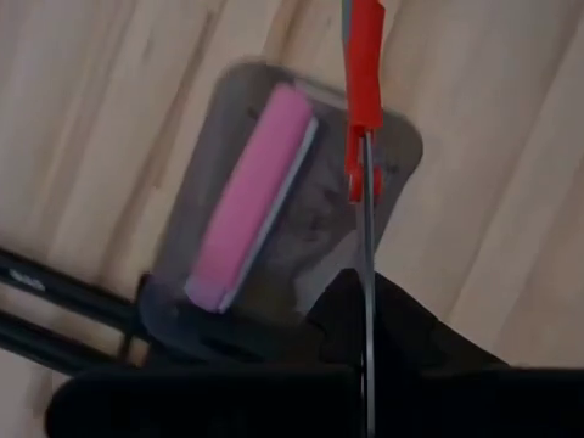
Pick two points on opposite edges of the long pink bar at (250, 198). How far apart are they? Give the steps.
Actual size ≈ 3.9 cm
Edge pixels: (225, 186), (277, 212)
Apparent size = √((277 − 225)² + (212 − 186)²) = 58 px
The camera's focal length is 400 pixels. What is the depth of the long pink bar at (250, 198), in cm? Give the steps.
Distance from the camera = focal length × actual size / apparent size = 400 × 3.9 / 58 = 26.9 cm
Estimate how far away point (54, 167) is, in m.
0.339
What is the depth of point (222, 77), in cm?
32.7
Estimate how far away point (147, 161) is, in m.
0.336
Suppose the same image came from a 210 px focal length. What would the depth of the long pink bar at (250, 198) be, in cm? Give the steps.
Distance from the camera = focal length × actual size / apparent size = 210 × 3.9 / 58 = 14.1 cm
